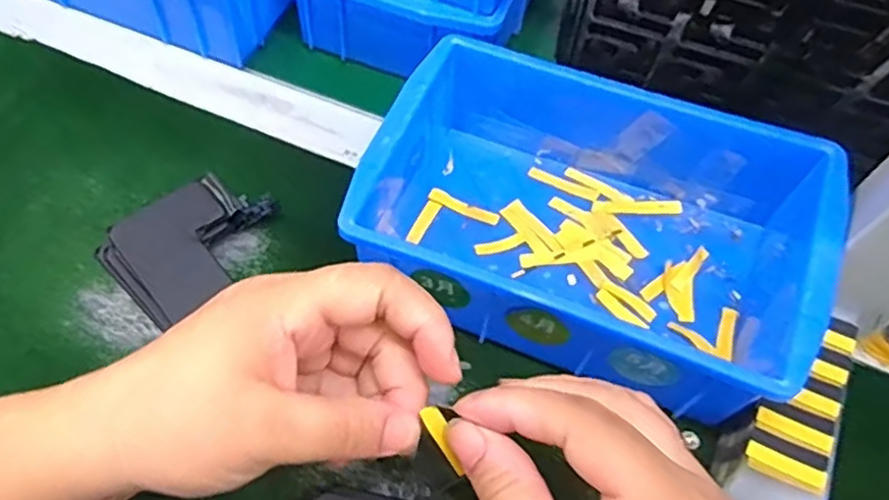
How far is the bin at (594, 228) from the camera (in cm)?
32.5
